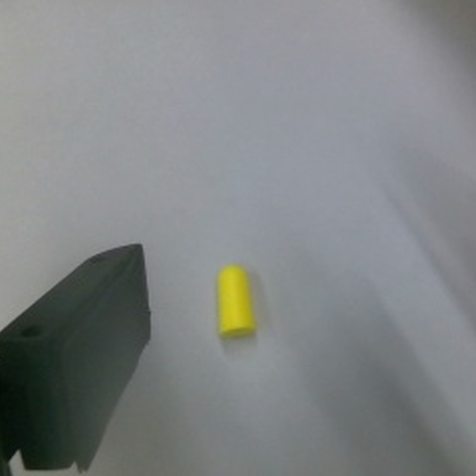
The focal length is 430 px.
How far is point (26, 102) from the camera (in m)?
0.193
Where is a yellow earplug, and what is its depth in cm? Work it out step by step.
Pixel: (235, 300)
Endpoints: (237, 266), (237, 336)
Span in pixels = 336 − 266 = 70 px
Real span ≈ 2.4 cm
Distance from the camera = focal length × real span / span in pixels = 430 × 2.4 / 70 = 14.7 cm
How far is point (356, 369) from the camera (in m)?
0.145
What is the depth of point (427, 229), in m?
0.164
